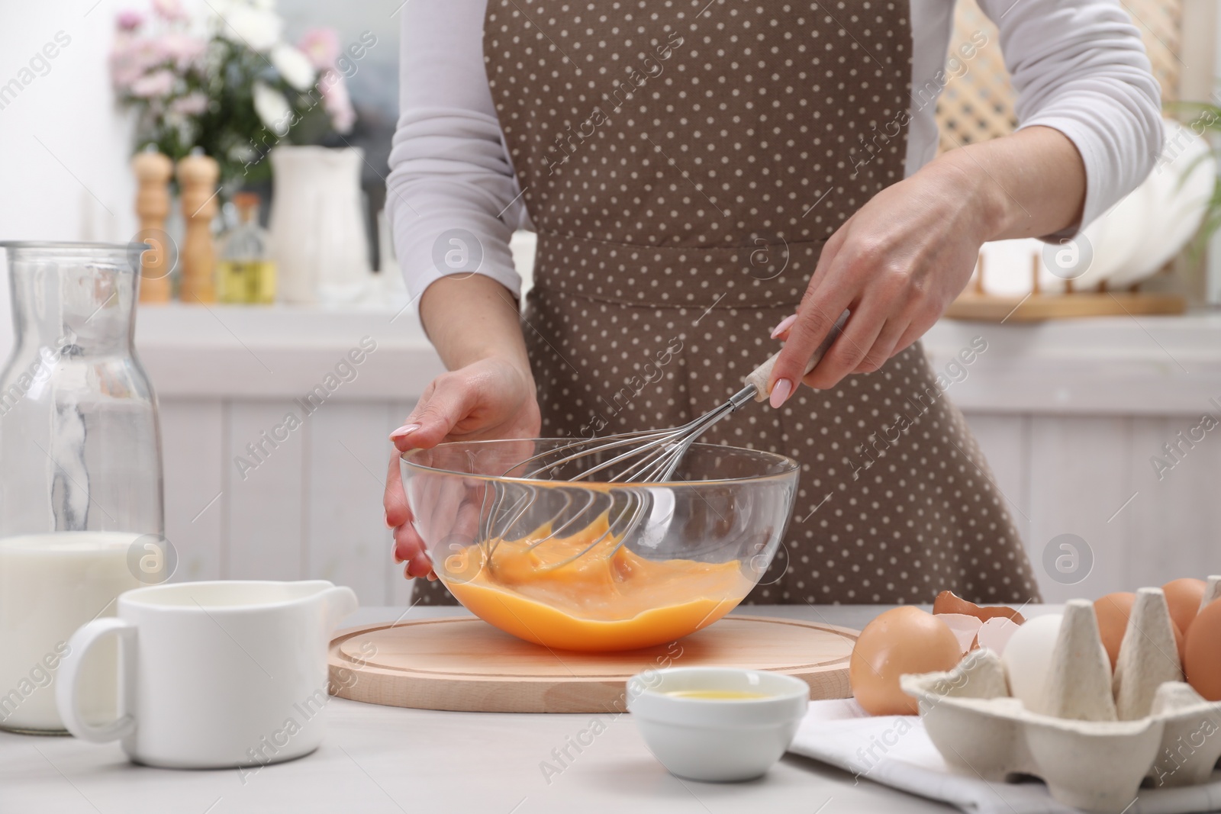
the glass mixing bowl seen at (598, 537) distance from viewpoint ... 98 centimetres
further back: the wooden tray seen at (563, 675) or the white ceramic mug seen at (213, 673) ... the wooden tray
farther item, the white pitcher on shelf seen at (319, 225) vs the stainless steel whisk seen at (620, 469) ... the white pitcher on shelf
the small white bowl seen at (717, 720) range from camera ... 82 centimetres
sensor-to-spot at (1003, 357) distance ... 207 centimetres
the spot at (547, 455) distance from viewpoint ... 113 centimetres
